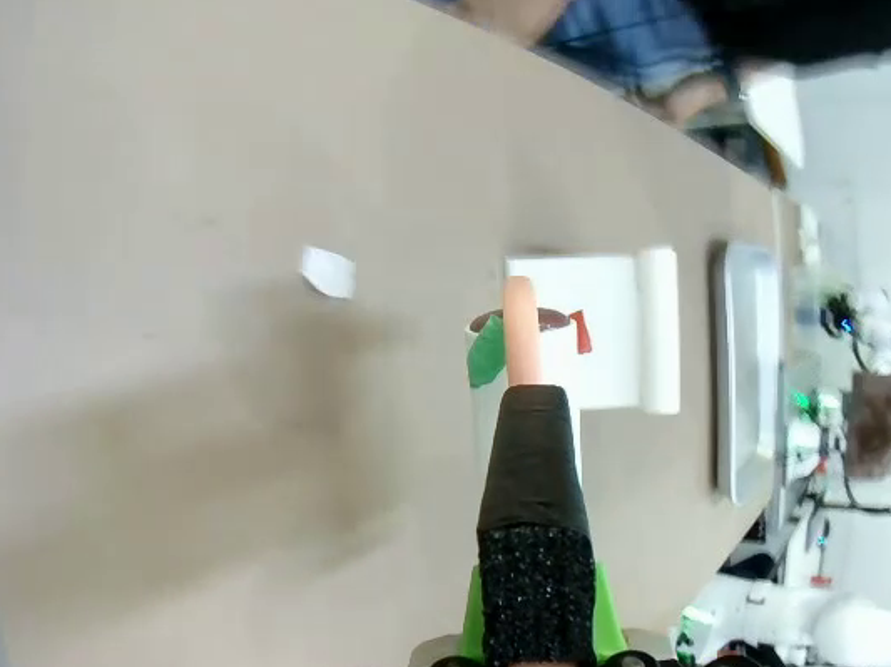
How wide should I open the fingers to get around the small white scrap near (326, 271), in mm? 21 millimetres
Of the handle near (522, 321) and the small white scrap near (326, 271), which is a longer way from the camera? The small white scrap
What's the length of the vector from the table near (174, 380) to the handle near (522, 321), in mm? 146 millimetres
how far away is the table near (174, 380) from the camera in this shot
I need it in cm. 22.7 centimetres
